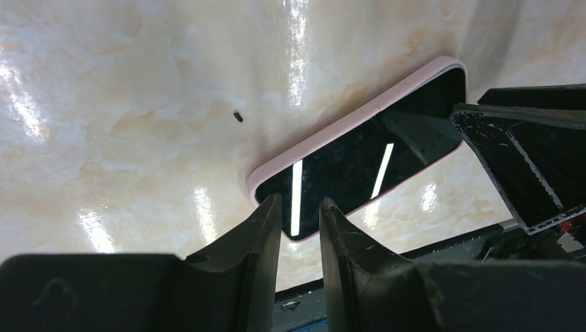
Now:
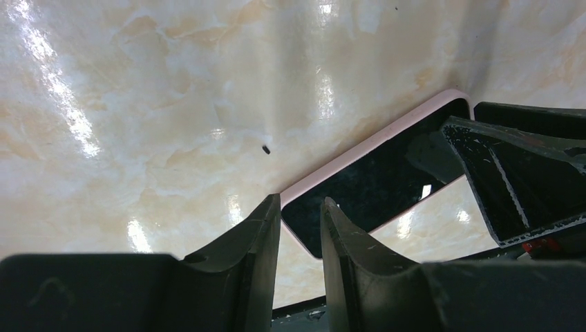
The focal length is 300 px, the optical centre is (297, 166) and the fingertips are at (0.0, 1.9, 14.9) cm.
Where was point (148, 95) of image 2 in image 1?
[84, 35]
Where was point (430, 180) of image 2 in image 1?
[414, 158]
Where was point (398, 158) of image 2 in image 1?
[387, 133]
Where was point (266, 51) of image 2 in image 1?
out of view
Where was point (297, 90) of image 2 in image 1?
[276, 43]
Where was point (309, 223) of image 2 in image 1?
[286, 203]
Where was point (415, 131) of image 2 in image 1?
[406, 101]
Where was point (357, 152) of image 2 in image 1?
[345, 125]
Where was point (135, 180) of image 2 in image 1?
[72, 150]
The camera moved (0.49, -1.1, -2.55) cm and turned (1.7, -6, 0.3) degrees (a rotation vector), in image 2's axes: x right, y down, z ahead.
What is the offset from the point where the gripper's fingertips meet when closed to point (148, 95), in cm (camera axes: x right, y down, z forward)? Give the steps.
Same point in image 1: (84, 35)
Lens distortion: small
Corrected for the turn = (84, 35) rotated by (-1.7, 6, -0.3) degrees = (130, 54)
Shift in y = 54 - 95 = -41 px
Pixels from centre = 54 - 166 = -112 px
Depth = (focal length * move down - pixels from centre * move ahead) / shift = (300 * (-1.1) - (-112) * (-2.55)) / (-41) = (-330 - 285.6) / (-41) = -615.6 / (-41) = 15.0 cm
Right of the camera ≈ -7.6 cm
Down from the camera ≈ -3.6 cm
Offset = (right, down, depth) - fingertips = (-7.6, -3.6, 15.0) - (0.0, 1.9, 14.9) = (-7.6, -5.5, 0.1) cm
Is that point where the fingertips would close? no
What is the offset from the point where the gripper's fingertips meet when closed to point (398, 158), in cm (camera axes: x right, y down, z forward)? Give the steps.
Same point in image 1: (387, 133)
Lens distortion: small
Corrected for the turn = (387, 133) rotated by (-1.7, 6, -0.3) degrees = (422, 140)
Shift in x = 422 - 398 = 24 px
Pixels from centre = 422 - 297 = 125 px
Depth = (focal length * move right - pixels from centre * move ahead) / shift = (300 * 0.49 - 125 * (-2.55)) / 24 = (147 - (-318.75)) / 24 = 465.75 / 24 = 19.4 cm
Right of the camera = (x - centre x) * depth / focal length = (398 - 297) * 19.4 / 300 = 6.5 cm
Down from the camera = (y - centre y) * depth / focal length = (158 - 166) * 19.4 / 300 = -0.5 cm
Offset = (right, down, depth) - fingertips = (6.5, -0.5, 19.4) - (0.0, 1.9, 14.9) = (6.5, -2.4, 4.5) cm
Is that point where the fingertips would close? no
